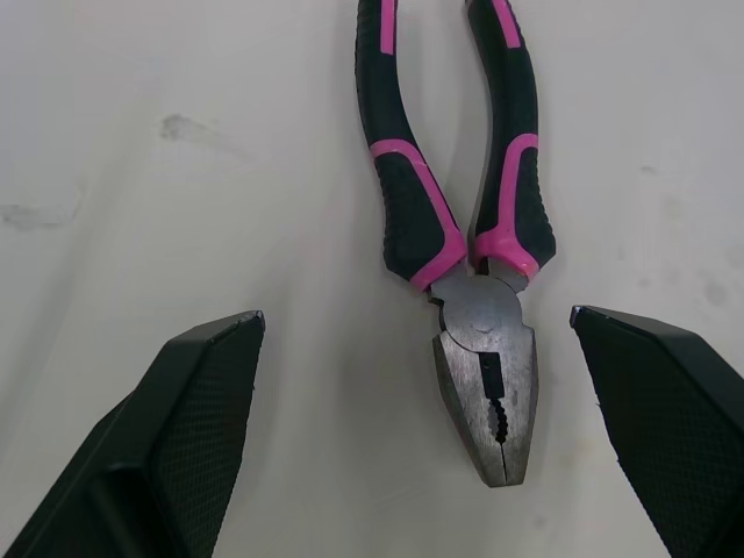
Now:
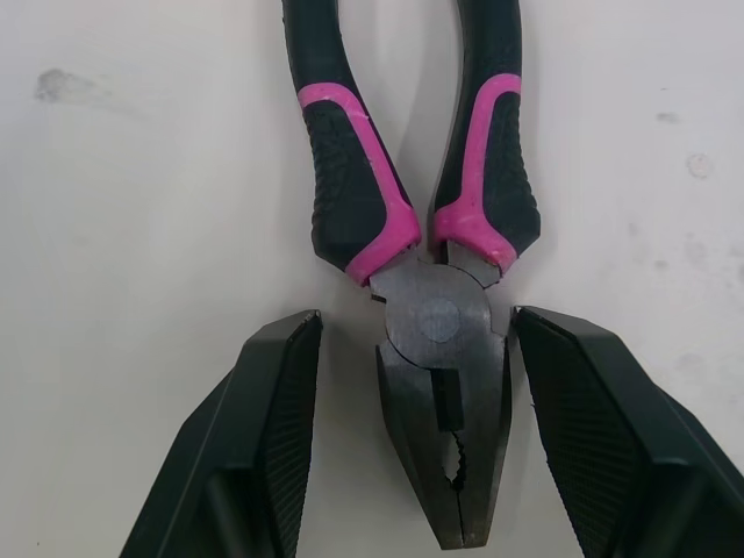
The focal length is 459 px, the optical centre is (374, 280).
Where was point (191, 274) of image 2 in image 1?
[280, 280]
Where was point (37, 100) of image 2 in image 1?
[162, 138]
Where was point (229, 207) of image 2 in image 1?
[311, 229]
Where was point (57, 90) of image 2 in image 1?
[177, 131]
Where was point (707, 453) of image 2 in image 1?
on the gripper
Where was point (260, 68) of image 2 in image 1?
[337, 122]
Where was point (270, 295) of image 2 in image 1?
[342, 299]
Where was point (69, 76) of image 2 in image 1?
[186, 120]
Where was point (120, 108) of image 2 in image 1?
[226, 148]
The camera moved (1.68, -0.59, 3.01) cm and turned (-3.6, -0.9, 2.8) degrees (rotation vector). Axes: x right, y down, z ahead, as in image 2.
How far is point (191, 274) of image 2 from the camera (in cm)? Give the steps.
Same point in image 1: (280, 280)
Lens distortion: small
Without the rotation = (280, 280) rotated by (3.6, 0.9, -2.8) degrees = (287, 256)
Parallax in x = 287 - 191 = 96 px
Pixels from centre = 287 - 374 = -87 px
Depth = (focal length * move right - pixels from centre * move ahead) / parallax = (459 * 1.68 - (-87) * 3.01) / 96 = (771.12 - (-261.87)) / 96 = 1032.99 / 96 = 10.8 cm
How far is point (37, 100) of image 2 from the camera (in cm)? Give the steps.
Same point in image 1: (162, 138)
Lens distortion: small
Without the rotation = (162, 138) rotated by (3.6, 0.9, -2.8) degrees = (159, 118)
Parallax in x = 159 - 37 = 122 px
Pixels from centre = 159 - 374 = -215 px
Depth = (focal length * move right - pixels from centre * move ahead) / parallax = (459 * 1.68 - (-215) * 3.01) / 122 = (771.12 - (-647.15)) / 122 = 1418.27 / 122 = 11.6 cm
